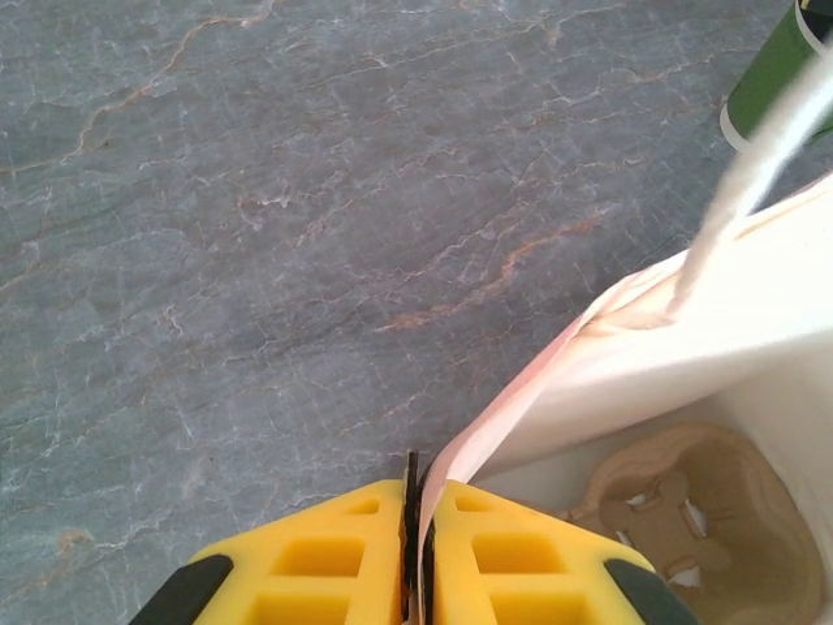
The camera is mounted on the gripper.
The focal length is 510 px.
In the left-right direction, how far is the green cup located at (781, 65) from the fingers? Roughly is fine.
Right by 0.22 m
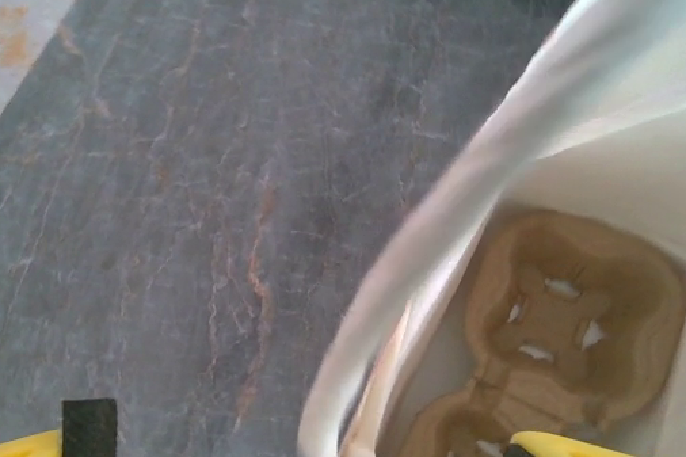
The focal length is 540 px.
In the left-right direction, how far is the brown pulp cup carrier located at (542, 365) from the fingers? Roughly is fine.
Right by 0.15 m
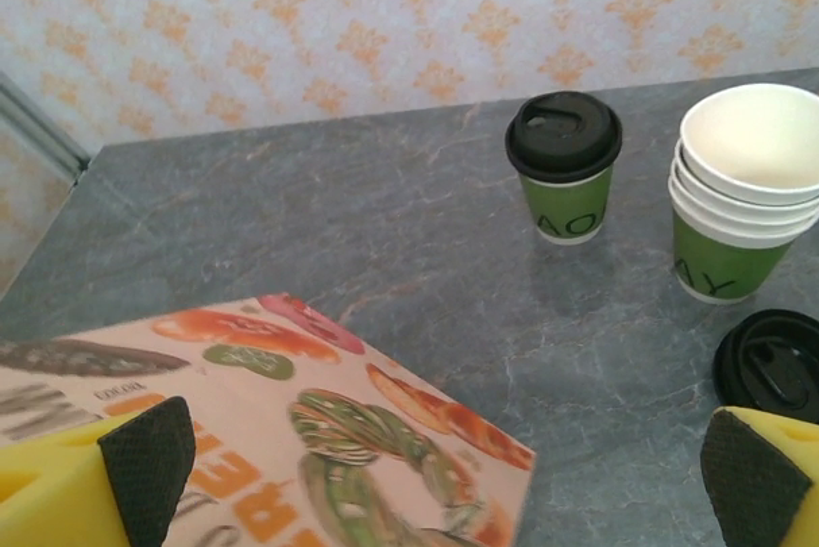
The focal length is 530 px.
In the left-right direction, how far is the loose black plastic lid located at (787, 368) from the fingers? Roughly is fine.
Right by 0.24 m
